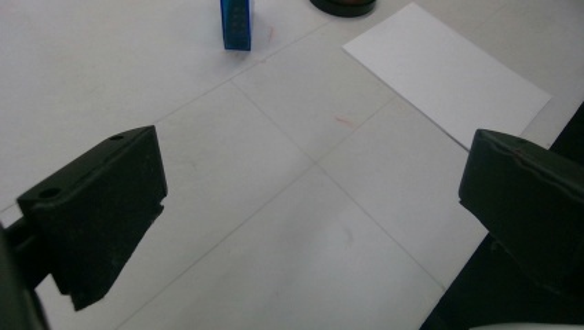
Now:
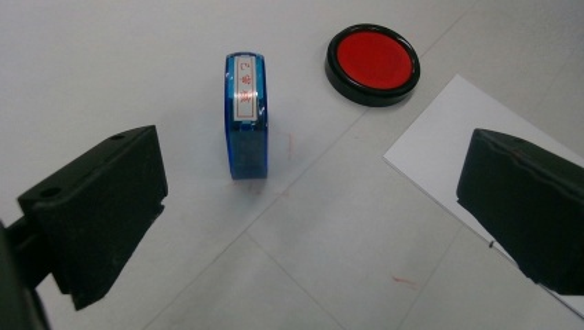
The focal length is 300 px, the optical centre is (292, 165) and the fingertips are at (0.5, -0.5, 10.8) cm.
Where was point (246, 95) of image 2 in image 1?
out of view
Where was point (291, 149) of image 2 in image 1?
[271, 36]
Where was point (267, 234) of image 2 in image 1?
[246, 82]
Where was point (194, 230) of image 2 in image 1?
[192, 75]
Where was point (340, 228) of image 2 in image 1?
[302, 85]
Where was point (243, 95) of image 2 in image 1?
out of view
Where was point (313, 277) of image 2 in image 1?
[276, 110]
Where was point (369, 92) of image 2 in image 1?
[339, 3]
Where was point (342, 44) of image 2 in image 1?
out of view
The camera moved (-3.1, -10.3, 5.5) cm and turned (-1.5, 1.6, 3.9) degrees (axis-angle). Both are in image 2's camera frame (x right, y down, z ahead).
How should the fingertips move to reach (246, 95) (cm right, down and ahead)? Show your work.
In image 1: out of view, so can't triangulate
Estimated depth ~ 13.5 cm
Right of the camera = (x - centre x) * depth / focal length = (246 - 292) * 13.5 / 300 = -2.1 cm
Down from the camera = (y - centre y) * depth / focal length = (95 - 165) * 13.5 / 300 = -3.1 cm
From the fingertips = (right, down, depth) - fingertips = (-2.1, -3.1, 13.5) - (0.5, -0.5, 10.8) = (-2.6, -2.6, 2.7) cm
Between the fingers? no
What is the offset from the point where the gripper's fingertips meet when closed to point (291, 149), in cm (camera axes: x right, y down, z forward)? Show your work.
In image 1: (271, 36)
Lens distortion: small
With the camera's turn undone = (271, 36) rotated by (1.5, -1.6, -3.9) degrees = (253, 28)
Parallax in y = 28 - 149 = -121 px
Pixels from centre = 28 - 165 = -137 px
Depth = (focal length * move down - pixels from centre * move ahead) / parallax = (300 * (-10.3) - (-137) * 5.5) / (-121) = (-3090 - (-753.5)) / (-121) = -2336.5 / (-121) = 19.3 cm
Right of the camera = (x - centre x) * depth / focal length = (291 - 292) * 19.3 / 300 = -0.1 cm
Down from the camera = (y - centre y) * depth / focal length = (149 - 165) * 19.3 / 300 = -1.0 cm
From the fingertips = (right, down, depth) - fingertips = (-0.1, -1.0, 19.3) - (0.5, -0.5, 10.8) = (-0.6, -0.5, 8.5) cm
Between the fingers? no
